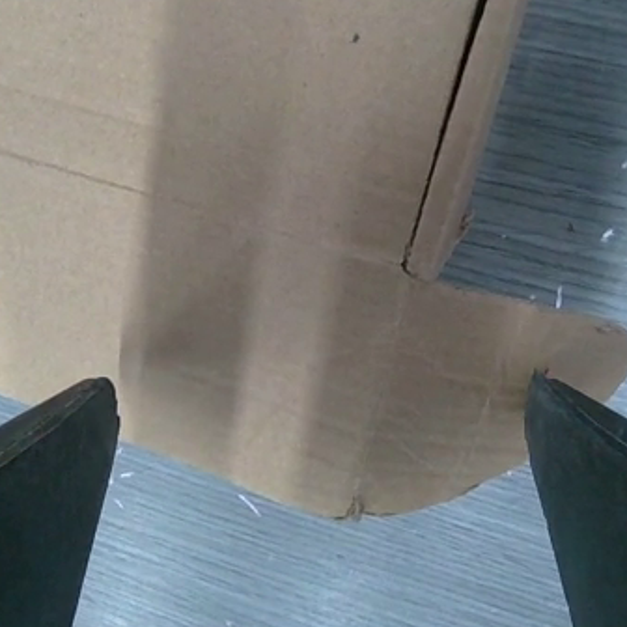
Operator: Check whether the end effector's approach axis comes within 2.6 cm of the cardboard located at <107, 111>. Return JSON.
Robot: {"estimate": false}
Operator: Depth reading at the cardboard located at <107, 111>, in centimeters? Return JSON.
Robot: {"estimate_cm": 13.9}
